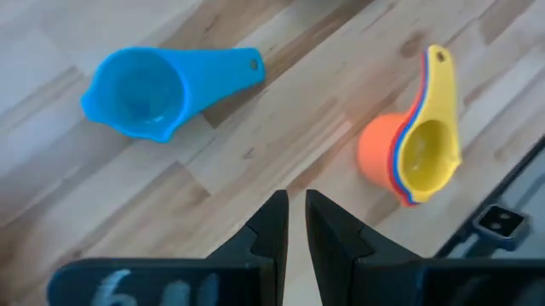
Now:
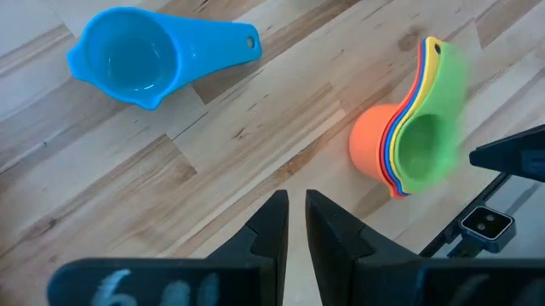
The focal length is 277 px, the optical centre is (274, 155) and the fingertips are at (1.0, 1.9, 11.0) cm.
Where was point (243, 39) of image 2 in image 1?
[247, 63]
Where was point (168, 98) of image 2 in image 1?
[178, 130]
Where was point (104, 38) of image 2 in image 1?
[114, 78]
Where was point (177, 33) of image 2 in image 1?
[182, 66]
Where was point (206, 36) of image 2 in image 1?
[211, 65]
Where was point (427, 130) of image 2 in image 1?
[431, 135]
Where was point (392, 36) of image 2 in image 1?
[393, 44]
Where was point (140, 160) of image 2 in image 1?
[154, 188]
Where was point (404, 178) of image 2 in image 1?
[412, 184]
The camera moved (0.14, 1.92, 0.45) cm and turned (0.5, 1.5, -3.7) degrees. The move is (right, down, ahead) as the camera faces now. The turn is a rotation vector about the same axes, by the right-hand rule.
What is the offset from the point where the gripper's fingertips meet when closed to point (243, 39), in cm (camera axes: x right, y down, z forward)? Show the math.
Same point in image 1: (247, 63)
Lens distortion: small
Without the rotation = (247, 63) rotated by (-0.5, -1.5, 3.7) degrees = (246, 64)
Disparity in y = 64 - 39 = 25 px
Pixels from centre = 64 - 155 = -91 px
Depth = (focal length * move down - pixels from centre * move ahead) / disparity = (277 * 1.92 - (-91) * 0.45) / 25 = (531.84 - (-40.95)) / 25 = 572.79 / 25 = 22.9 cm
Right of the camera = (x - centre x) * depth / focal length = (243 - 274) * 22.9 / 277 = -2.6 cm
Down from the camera = (y - centre y) * depth / focal length = (39 - 155) * 22.9 / 277 = -9.6 cm
From the fingertips = (right, down, depth) - fingertips = (-2.6, -9.6, 22.9) - (1.0, 1.9, 11.0) = (-3.6, -11.5, 11.9) cm
Would closing now pinch that exact spot? no
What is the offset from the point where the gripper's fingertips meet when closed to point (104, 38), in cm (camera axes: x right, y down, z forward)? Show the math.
Same point in image 1: (114, 78)
Lens distortion: small
Without the rotation = (114, 78) rotated by (-0.5, -1.5, 3.7) degrees = (110, 69)
Disparity in y = 69 - 38 = 31 px
Pixels from centre = 69 - 155 = -86 px
Depth = (focal length * move down - pixels from centre * move ahead) / disparity = (277 * 1.92 - (-86) * 0.45) / 31 = (531.84 - (-38.7)) / 31 = 570.54 / 31 = 18.4 cm
Right of the camera ~ -11.4 cm
Down from the camera ~ -7.9 cm
From the fingertips = (right, down, depth) - fingertips = (-11.4, -7.9, 18.4) - (1.0, 1.9, 11.0) = (-12.4, -9.8, 7.4) cm
Would closing now pinch that exact spot? no
